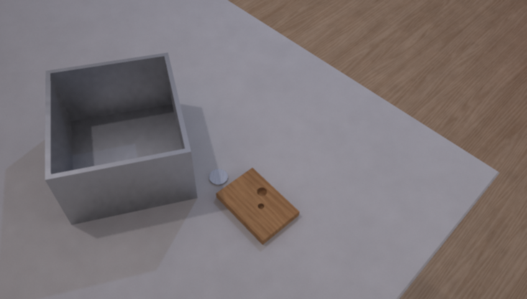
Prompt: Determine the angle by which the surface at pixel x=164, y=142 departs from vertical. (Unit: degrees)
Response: Around 90°

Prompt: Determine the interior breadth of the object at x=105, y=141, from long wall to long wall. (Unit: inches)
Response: Around 4.7 inches

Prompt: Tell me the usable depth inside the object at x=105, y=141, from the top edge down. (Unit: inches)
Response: Around 3.0 inches

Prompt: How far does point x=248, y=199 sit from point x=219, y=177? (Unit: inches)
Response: Around 1.8 inches

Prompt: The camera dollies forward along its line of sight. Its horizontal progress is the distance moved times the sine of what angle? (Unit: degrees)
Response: Around 38°

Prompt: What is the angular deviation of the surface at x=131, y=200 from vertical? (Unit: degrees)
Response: Around 0°

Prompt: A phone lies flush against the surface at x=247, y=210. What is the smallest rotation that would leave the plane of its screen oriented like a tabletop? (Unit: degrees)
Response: Around 0°

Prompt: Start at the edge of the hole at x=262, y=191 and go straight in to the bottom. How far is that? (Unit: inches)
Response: Around 0.2 inches

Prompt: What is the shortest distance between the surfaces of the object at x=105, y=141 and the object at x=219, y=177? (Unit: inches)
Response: Around 0.7 inches

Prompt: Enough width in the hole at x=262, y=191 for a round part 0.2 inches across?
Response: Yes

